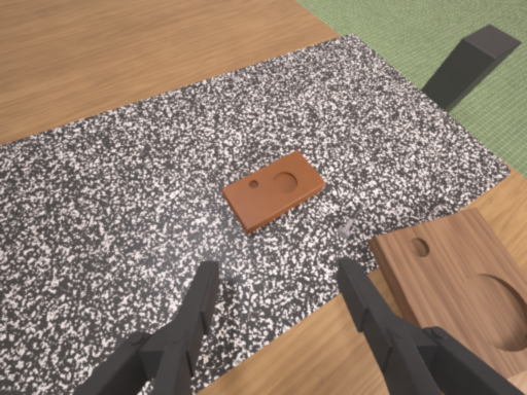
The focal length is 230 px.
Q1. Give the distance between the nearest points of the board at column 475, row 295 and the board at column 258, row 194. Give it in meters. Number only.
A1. 0.054

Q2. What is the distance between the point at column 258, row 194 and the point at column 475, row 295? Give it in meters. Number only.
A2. 0.166

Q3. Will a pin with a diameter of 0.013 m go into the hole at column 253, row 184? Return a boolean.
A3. false

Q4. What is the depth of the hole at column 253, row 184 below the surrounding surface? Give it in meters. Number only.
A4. 0.003

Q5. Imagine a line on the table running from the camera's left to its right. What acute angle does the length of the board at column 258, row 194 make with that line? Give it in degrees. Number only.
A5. 33

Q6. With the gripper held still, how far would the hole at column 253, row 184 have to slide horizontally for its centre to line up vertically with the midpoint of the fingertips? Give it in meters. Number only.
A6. 0.069

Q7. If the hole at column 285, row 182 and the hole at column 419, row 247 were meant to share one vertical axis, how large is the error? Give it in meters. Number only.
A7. 0.109

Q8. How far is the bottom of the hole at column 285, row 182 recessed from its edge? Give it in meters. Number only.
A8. 0.003

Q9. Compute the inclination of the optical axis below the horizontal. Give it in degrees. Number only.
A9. 65

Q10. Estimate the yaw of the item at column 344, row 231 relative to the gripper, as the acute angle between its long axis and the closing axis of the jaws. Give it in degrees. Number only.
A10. 51

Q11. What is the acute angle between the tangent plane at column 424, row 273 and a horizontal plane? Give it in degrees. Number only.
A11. 0

